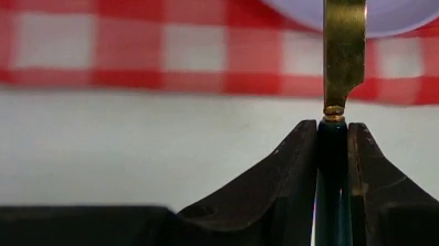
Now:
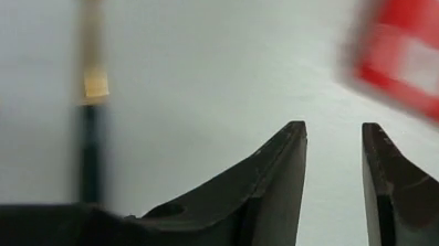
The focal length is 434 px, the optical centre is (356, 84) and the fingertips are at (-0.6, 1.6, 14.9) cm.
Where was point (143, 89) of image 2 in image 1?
out of view
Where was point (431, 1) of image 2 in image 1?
out of view
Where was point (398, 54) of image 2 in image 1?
[12, 38]
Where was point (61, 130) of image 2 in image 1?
out of view
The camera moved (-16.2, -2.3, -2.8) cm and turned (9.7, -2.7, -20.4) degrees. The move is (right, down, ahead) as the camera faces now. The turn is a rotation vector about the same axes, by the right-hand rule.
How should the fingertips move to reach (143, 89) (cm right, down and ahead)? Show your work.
In image 1: out of view, so can't triangulate
Estimated depth ~ 21.2 cm
Right of the camera = (x - centre x) * depth / focal length = (143 - 356) * 21.2 / 434 = -10.4 cm
Down from the camera = (y - centre y) * depth / focal length = (89 - 84) * 21.2 / 434 = 0.2 cm
Offset = (right, down, depth) - fingertips = (-10.4, 0.2, 21.2) - (-0.6, 1.6, 14.9) = (-9.8, -1.4, 6.3) cm
Between the fingers? no
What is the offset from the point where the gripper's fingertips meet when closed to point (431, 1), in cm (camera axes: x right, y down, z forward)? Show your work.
In image 1: out of view, so can't triangulate
Estimated depth ~ 24.9 cm
Right of the camera = (x - centre x) * depth / focal length = (431 - 356) * 24.9 / 434 = 4.3 cm
Down from the camera = (y - centre y) * depth / focal length = (1 - 84) * 24.9 / 434 = -4.8 cm
Offset = (right, down, depth) - fingertips = (4.3, -4.8, 24.9) - (-0.6, 1.6, 14.9) = (4.9, -6.4, 10.0) cm
Between the fingers? no
